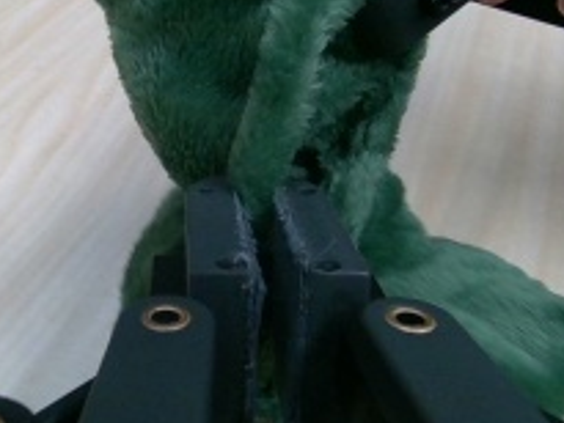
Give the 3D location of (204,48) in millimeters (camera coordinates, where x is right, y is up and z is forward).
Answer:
(-16, 34, 123)

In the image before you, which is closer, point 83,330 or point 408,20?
point 408,20

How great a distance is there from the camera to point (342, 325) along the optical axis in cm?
8.2

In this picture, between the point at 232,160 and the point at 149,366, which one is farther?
the point at 232,160

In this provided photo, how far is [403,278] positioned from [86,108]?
17.3cm

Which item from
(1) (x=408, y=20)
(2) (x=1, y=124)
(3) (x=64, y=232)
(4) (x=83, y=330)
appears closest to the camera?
(1) (x=408, y=20)

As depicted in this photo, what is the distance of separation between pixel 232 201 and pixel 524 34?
1.155 feet

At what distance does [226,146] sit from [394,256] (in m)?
0.093

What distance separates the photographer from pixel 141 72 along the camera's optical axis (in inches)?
5.13

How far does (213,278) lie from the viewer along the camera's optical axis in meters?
0.079

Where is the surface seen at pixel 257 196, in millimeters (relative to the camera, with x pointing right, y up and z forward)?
(-5, 3, 110)

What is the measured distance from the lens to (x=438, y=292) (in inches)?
8.12

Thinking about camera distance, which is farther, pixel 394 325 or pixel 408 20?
pixel 408 20

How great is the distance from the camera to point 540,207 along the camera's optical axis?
294 mm

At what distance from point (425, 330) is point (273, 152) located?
0.045 metres

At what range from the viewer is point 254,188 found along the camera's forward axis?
0.360 feet

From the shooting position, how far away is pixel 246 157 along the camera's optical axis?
10.8 centimetres

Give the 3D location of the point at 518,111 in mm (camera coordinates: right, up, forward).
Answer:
(126, 55, 340)

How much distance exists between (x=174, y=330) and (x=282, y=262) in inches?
1.07

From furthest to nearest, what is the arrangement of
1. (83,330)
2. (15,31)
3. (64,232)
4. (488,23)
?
(488,23) > (15,31) > (64,232) > (83,330)

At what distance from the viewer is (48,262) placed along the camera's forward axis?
0.737 feet

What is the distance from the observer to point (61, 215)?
0.240 metres
